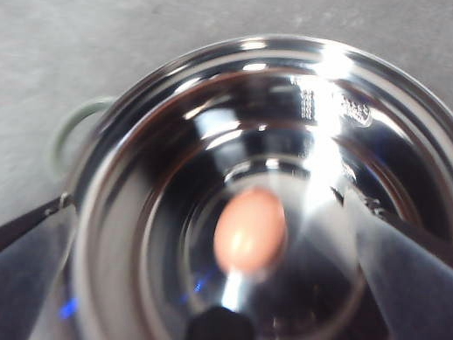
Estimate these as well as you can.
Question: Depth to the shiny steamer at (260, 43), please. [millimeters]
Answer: 246 mm

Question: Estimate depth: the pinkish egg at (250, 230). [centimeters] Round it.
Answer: 25 cm

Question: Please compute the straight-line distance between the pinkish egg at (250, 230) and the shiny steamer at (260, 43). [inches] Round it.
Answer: 5 in

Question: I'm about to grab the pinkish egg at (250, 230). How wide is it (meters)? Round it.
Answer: 0.05 m

